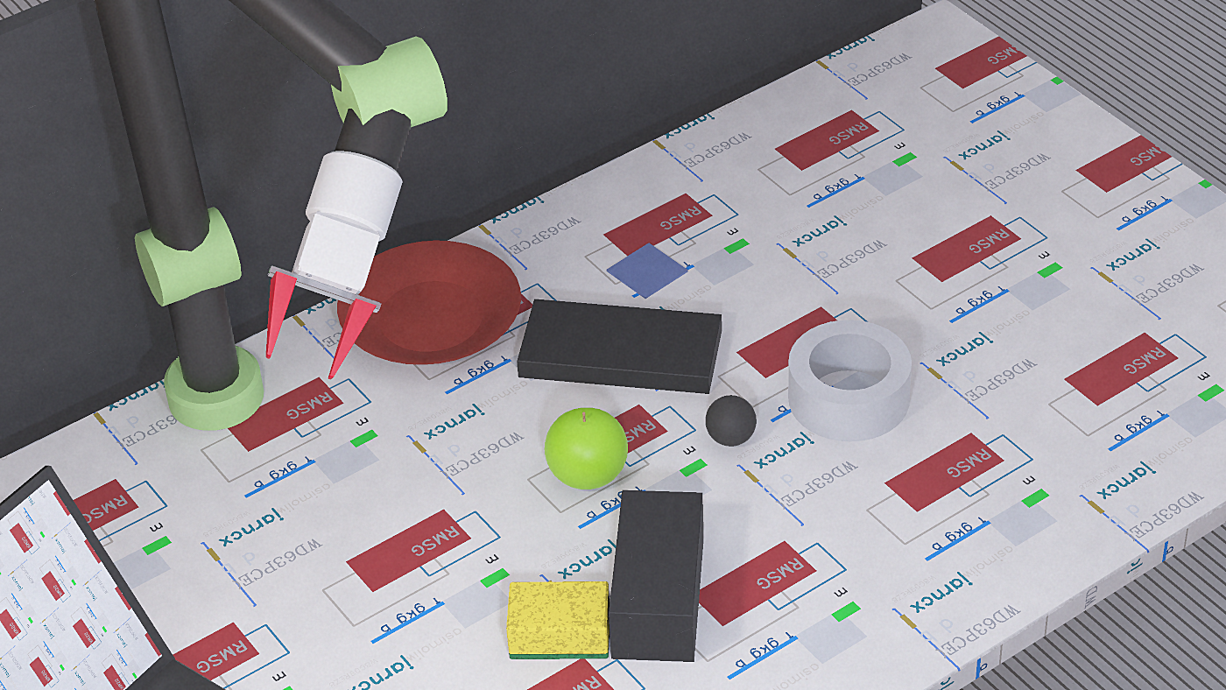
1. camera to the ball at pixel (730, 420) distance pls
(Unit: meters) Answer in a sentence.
The estimated depth of the ball at pixel (730, 420) from the camera is 2.41 m.
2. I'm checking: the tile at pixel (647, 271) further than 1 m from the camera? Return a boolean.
true
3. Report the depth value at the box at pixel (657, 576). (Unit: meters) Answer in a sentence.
The distance between the lens and the box at pixel (657, 576) is 2.24 m.
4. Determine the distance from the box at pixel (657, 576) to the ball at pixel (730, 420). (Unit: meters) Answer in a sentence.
The vector from the box at pixel (657, 576) to the ball at pixel (730, 420) has a length of 0.22 m.
